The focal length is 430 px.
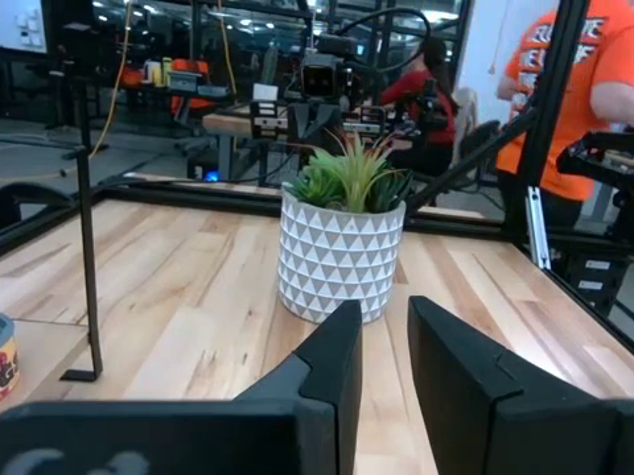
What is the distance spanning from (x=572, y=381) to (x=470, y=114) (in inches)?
119.10

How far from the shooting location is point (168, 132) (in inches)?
161.24

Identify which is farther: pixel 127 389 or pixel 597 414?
pixel 127 389

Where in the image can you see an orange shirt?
(584, 79)

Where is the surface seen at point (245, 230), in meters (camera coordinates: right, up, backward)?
(-0.112, 0.011, -0.685)

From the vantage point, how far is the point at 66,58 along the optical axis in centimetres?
338.5

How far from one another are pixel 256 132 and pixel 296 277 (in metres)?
0.260

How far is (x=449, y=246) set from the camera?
716 millimetres

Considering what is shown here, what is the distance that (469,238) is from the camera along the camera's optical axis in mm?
766

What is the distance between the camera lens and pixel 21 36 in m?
3.418

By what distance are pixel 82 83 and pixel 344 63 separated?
3.558 metres

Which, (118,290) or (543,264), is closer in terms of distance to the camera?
(118,290)

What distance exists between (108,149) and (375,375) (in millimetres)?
3971

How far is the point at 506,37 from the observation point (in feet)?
12.718

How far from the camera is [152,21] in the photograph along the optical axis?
3.464m

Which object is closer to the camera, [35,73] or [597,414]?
[597,414]

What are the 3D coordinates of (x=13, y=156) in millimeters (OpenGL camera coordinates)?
(-2470, 662, -3629)

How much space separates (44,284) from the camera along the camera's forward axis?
468 mm
